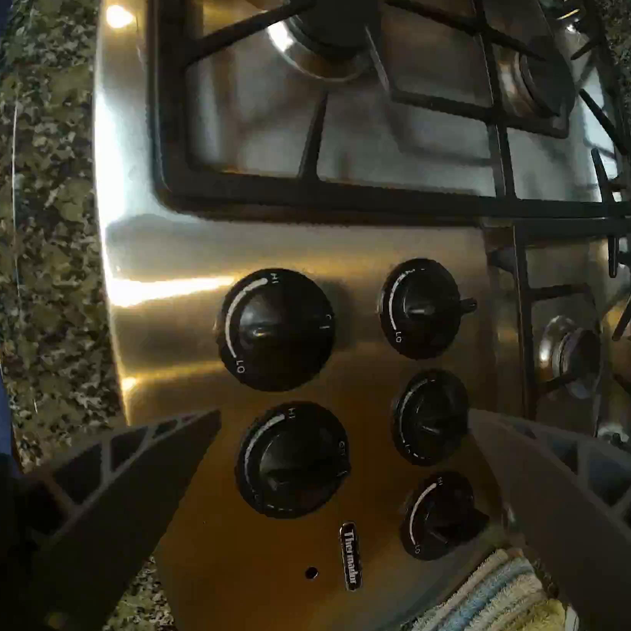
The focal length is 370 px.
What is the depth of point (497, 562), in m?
0.278
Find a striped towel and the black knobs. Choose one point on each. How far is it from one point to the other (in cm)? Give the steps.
Striped towel: pixel (470, 628), depth ≈ 23.1 cm
Black knobs: pixel (275, 327), depth ≈ 19.6 cm
Gap in the image plane ≈ 25.1 cm
Depth gap = 23.1 - 19.6 = 3.5 cm
Distance = √(gap in the image plane² + depth gap²) = √(25.1² + 3.5²) = 25.3 cm
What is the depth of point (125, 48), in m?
0.172
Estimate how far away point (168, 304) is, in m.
0.184
